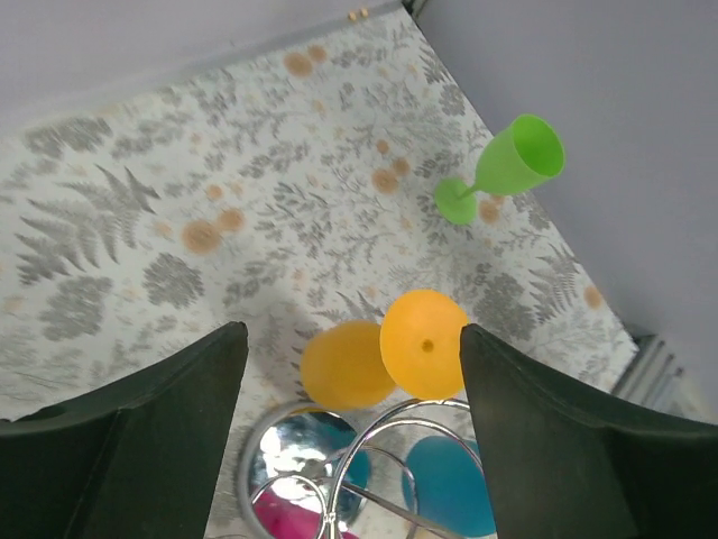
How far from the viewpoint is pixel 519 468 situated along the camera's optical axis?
0.312 feet

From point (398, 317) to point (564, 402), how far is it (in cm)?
21.0

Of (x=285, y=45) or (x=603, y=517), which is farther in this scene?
(x=285, y=45)

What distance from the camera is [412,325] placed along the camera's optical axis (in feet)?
0.968

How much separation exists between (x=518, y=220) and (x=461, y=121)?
18.7 cm

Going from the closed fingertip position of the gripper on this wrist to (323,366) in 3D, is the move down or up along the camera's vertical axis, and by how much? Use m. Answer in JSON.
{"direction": "down", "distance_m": 0.061}

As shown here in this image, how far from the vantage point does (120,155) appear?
479mm

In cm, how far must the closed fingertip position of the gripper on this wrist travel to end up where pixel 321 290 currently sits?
38.8

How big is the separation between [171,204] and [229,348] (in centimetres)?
41.0

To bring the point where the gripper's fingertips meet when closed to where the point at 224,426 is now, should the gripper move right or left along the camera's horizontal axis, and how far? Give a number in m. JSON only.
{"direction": "left", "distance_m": 0.037}

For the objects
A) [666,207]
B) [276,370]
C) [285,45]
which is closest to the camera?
[276,370]

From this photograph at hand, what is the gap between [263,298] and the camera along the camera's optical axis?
19.77 inches

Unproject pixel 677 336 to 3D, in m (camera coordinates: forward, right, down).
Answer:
(0.748, 0.546, 0.105)

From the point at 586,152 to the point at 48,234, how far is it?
0.737 metres

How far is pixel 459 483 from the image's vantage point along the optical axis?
35.3 centimetres

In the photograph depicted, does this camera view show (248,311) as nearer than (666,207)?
Yes

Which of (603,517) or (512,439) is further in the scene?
(512,439)

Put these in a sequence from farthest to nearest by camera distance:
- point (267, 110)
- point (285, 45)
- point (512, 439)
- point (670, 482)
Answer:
point (285, 45) > point (267, 110) > point (512, 439) > point (670, 482)

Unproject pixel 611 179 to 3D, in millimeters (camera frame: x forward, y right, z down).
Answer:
(685, 396, -153)

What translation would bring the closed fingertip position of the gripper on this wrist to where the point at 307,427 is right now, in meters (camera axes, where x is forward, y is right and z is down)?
(0.318, -0.054, 0.144)

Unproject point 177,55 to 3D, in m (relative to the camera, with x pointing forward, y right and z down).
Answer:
(0.522, -0.223, -0.266)

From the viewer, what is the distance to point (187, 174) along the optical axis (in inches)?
19.84

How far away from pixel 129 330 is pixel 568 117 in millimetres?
685

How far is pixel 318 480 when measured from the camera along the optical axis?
0.451 m

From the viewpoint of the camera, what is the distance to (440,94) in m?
0.710

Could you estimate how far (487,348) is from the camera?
120 mm

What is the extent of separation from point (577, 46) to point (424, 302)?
54.6 cm
